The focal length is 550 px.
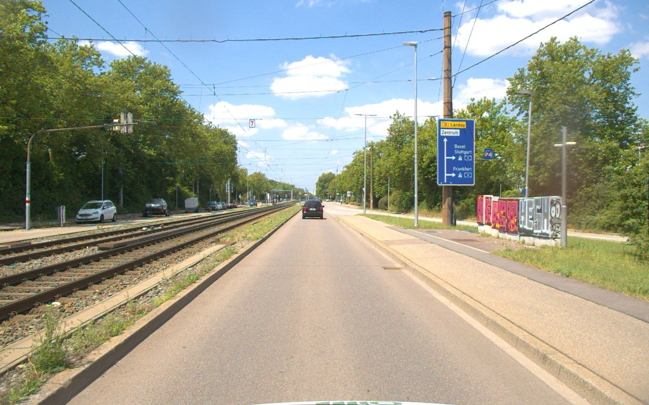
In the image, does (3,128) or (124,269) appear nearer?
(124,269)

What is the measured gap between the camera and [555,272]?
980 centimetres

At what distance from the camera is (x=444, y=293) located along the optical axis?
29.9 ft

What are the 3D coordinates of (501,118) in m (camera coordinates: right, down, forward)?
(16.95, -7.62, 53.77)

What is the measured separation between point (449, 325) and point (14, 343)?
487cm

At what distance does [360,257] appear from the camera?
48.8ft

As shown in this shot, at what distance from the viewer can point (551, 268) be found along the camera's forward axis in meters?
10.3

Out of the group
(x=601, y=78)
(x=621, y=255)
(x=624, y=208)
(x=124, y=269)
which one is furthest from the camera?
(x=601, y=78)

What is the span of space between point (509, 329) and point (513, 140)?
4943 centimetres

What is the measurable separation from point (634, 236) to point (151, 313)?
11.1m

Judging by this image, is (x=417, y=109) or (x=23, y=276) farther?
(x=417, y=109)

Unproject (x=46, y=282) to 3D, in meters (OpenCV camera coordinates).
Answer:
(-5.44, 1.53, 10.50)

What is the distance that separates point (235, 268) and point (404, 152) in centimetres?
6227

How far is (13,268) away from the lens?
12.6m

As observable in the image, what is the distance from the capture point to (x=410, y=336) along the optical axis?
6135mm

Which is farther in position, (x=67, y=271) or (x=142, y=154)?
(x=142, y=154)

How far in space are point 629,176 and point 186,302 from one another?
1163cm

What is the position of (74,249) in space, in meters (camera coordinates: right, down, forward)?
(-7.81, 1.47, 16.73)

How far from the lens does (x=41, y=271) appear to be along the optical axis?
11314 mm

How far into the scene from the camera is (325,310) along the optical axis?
7.64m

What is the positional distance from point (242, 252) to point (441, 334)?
8866mm

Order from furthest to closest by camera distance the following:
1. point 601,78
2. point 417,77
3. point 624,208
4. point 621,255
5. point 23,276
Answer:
point 601,78
point 417,77
point 624,208
point 621,255
point 23,276

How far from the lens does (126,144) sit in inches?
2313
